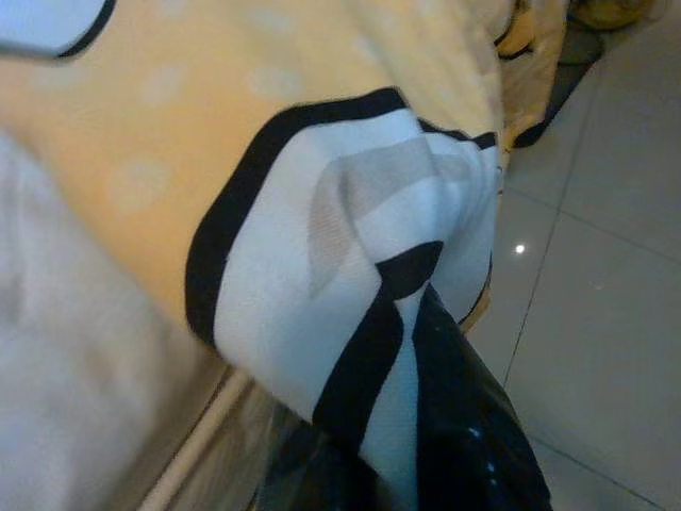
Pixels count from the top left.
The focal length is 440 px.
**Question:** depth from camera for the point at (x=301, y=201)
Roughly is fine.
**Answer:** The point at (x=301, y=201) sits about 0.07 metres away.

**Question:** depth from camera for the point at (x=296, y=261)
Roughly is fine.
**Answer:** The point at (x=296, y=261) sits about 0.06 metres away.

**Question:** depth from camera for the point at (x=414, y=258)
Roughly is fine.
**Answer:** The point at (x=414, y=258) sits about 0.07 metres away.

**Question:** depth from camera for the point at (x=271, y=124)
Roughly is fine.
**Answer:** The point at (x=271, y=124) sits about 0.07 metres away.

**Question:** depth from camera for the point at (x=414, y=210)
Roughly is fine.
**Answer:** The point at (x=414, y=210) sits about 0.07 metres away.

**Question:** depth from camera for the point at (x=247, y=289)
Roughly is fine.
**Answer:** The point at (x=247, y=289) sits about 0.06 metres away.

